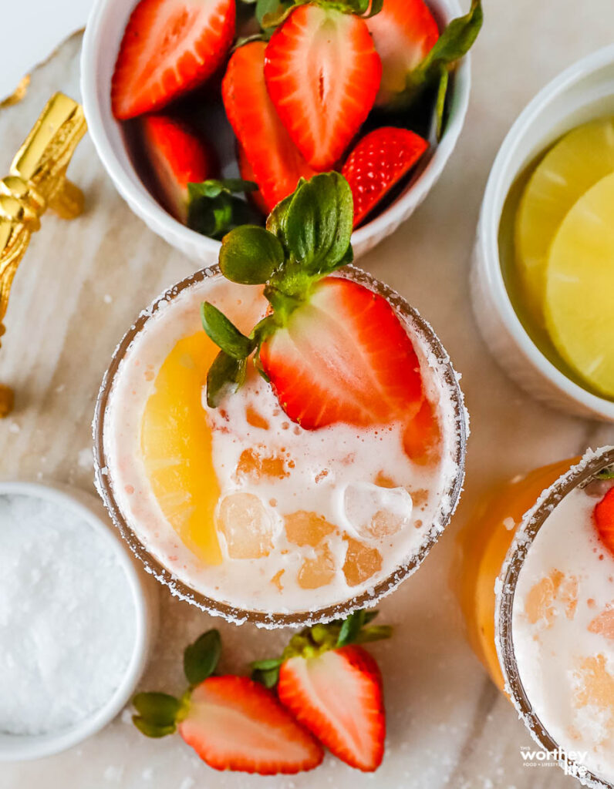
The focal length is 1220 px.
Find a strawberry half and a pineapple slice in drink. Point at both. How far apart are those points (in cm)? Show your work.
Strawberry half: pixel (315, 319), depth: about 25.7 cm
Pineapple slice in drink: pixel (183, 447), depth: about 26.6 cm
Difference across the image: about 4.0 cm
Depth difference = 26.6 - 25.7 = 0.9 cm
Total distance = sqrt(difference across the image^2 + depth difference^2) = sqrt(4.0^2 + 0.9^2) = 4.1 cm
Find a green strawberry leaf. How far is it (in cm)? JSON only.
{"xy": [278, 268], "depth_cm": 24.6}
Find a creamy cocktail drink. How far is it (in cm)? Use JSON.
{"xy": [285, 439], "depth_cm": 27.4}
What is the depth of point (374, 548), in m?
0.27
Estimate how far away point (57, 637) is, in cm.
32.2
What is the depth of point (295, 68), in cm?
28.0
